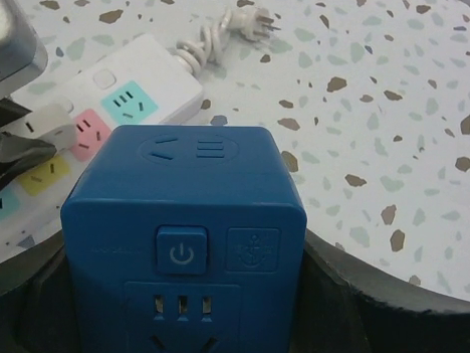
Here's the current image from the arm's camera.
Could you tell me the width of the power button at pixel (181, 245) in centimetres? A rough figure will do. About 1 cm, judging by the image.
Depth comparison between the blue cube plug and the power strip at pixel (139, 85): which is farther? The power strip, by depth.
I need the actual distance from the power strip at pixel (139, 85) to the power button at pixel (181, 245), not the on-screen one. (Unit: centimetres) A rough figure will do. It comes to 25 cm.
